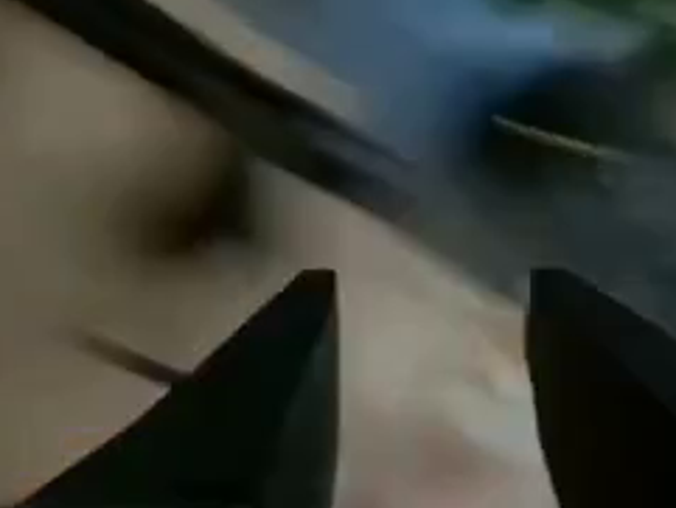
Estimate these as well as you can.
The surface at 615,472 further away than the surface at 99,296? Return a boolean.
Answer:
false
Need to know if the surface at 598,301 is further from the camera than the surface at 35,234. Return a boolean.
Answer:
false
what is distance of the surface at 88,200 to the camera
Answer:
Around 565 millimetres.
